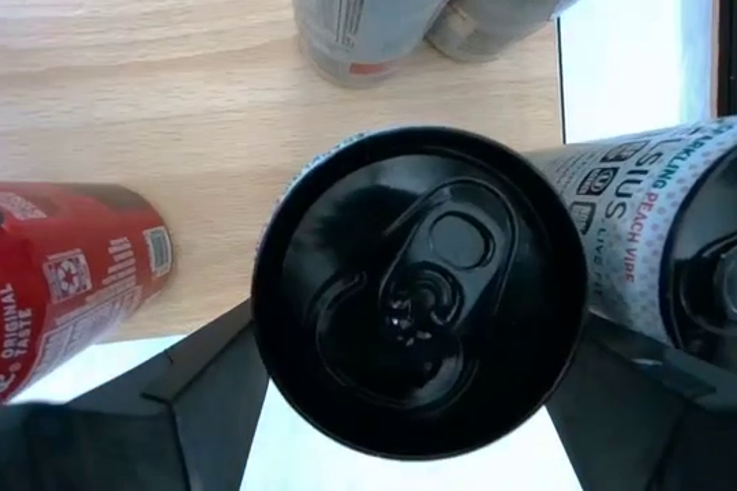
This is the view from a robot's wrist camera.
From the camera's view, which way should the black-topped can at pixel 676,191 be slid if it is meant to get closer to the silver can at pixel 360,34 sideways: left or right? left
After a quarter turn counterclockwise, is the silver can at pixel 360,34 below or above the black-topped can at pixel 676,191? below
